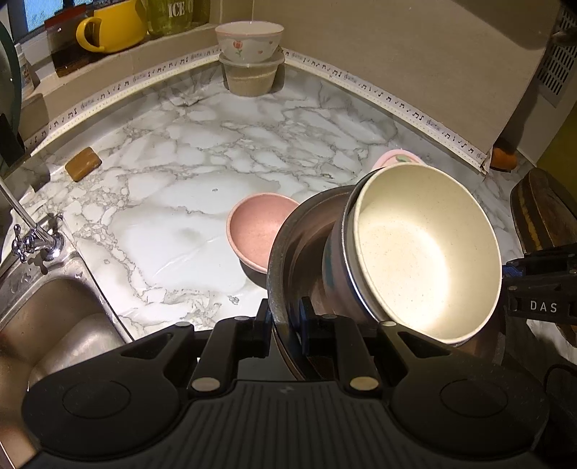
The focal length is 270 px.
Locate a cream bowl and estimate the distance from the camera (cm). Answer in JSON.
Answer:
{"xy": [428, 249], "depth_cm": 17.2}

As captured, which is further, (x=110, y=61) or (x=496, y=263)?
(x=110, y=61)

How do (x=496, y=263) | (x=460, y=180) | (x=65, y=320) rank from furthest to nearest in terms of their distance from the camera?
(x=460, y=180) → (x=65, y=320) → (x=496, y=263)

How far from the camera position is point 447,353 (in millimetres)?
68

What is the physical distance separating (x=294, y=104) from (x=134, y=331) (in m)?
0.411

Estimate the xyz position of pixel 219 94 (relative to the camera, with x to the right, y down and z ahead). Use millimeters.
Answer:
(-119, -259, 422)

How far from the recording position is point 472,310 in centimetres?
13.6

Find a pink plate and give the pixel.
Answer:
(391, 158)

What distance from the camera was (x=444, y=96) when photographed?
0.293 metres

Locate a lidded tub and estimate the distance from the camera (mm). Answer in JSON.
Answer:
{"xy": [249, 78], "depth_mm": 393}

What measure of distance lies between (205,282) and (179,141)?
0.218 meters

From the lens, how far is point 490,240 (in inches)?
5.63

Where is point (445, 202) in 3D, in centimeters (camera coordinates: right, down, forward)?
(11.0, -2.5, 16.1)

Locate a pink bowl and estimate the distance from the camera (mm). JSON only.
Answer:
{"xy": [252, 231], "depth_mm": 216}

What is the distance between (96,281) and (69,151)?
0.768ft

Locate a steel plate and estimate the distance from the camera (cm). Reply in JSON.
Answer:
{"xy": [289, 249], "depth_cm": 15.3}

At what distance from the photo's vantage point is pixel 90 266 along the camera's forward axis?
22.6 centimetres

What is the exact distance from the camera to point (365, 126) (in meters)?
0.402

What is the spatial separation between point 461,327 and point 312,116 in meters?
0.378

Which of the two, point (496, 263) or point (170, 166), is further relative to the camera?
point (170, 166)

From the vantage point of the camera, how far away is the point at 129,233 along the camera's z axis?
0.252 meters

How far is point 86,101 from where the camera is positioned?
27.7 centimetres

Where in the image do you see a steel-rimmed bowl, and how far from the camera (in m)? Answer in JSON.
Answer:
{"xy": [337, 266], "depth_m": 0.131}
